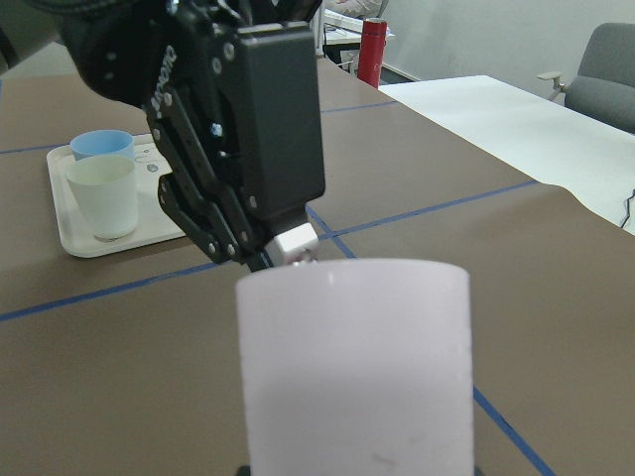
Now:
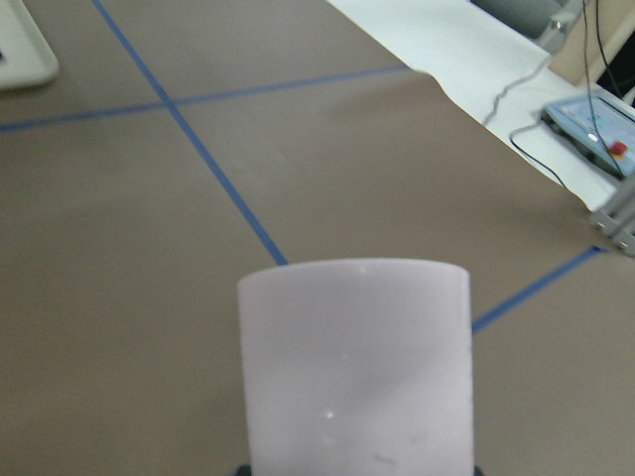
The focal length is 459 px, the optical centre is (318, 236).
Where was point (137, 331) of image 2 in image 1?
hidden
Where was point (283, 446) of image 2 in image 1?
moved
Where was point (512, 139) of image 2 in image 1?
out of view
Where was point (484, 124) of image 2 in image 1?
[621, 228]
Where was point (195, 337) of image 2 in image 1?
hidden
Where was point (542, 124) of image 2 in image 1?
out of view
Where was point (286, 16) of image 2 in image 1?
[414, 147]
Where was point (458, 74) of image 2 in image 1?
[581, 181]
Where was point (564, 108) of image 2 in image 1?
out of view
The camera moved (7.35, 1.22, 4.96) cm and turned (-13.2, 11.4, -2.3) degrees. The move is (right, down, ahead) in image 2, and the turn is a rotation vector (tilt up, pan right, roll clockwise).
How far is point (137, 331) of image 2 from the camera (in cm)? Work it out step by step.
Match in image 1: hidden, so can't triangulate
Depth ~ 33.8 cm
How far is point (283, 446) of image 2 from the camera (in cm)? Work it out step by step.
Match in image 1: it moved, so can't triangulate
Depth ~ 11.5 cm
